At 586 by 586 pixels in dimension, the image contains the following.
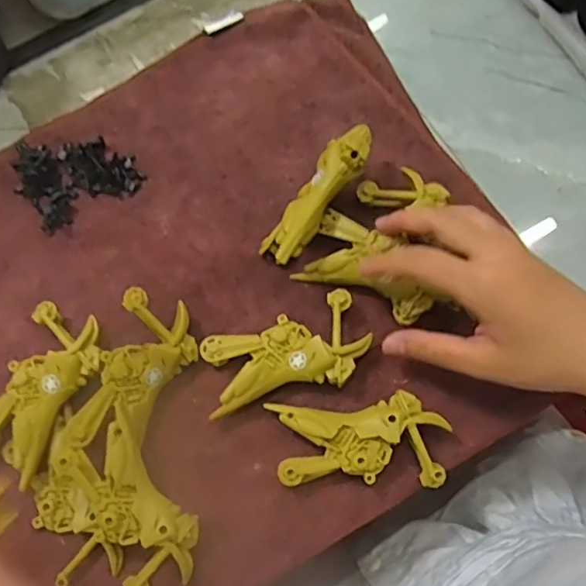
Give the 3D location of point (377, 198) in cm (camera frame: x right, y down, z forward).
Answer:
(5.4, -6.0, 38.4)

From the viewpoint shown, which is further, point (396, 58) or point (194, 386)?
point (396, 58)

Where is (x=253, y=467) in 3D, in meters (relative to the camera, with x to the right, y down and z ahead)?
(-0.024, 0.105, 0.348)

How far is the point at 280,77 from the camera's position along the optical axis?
429mm

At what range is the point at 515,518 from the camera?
14.77 inches

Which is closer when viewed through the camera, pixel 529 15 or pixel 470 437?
pixel 470 437

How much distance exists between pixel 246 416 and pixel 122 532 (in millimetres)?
96

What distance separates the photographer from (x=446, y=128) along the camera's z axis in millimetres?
425

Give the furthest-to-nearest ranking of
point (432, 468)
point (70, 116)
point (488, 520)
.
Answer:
point (70, 116) → point (488, 520) → point (432, 468)

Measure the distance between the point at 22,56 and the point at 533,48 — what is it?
1.220ft

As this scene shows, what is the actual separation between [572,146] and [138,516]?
37.4 centimetres

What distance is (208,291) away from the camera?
38.9 cm

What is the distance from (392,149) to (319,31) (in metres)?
0.106

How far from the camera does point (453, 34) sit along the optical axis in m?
0.443

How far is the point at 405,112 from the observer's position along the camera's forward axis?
422 millimetres

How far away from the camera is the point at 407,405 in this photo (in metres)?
0.339

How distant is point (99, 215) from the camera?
400mm

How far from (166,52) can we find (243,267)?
0.180 metres

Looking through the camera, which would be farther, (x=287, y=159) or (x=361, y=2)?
(x=361, y=2)

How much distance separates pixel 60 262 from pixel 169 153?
0.342ft

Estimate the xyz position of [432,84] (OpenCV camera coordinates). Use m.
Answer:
(0.099, -0.146, 0.433)

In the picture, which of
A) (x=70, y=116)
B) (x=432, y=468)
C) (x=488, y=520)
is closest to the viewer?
(x=432, y=468)

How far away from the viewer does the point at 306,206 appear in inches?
14.11
